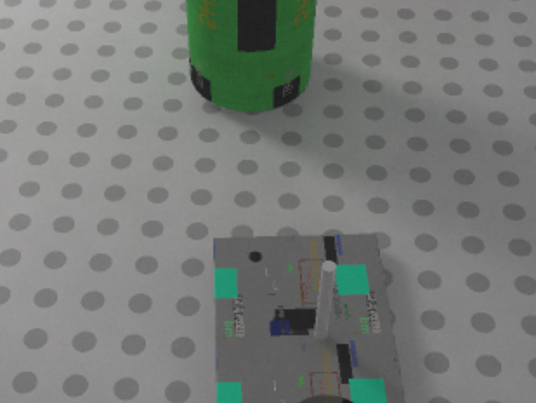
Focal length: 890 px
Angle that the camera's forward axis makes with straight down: 41 deg
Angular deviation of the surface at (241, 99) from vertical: 0 deg
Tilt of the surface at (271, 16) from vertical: 0 deg
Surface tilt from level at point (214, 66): 90 deg
